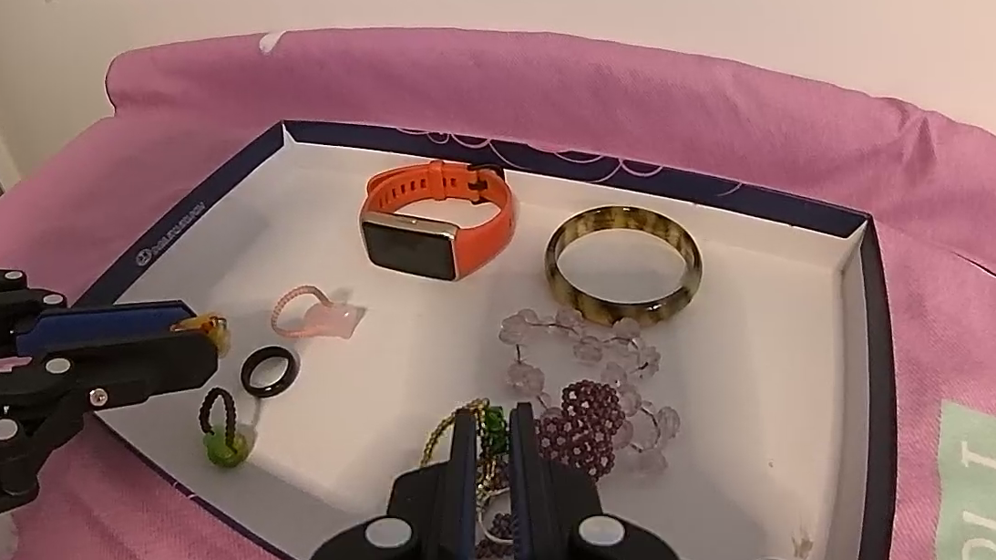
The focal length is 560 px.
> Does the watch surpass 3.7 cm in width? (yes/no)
Yes.
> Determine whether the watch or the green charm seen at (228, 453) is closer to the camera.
green charm
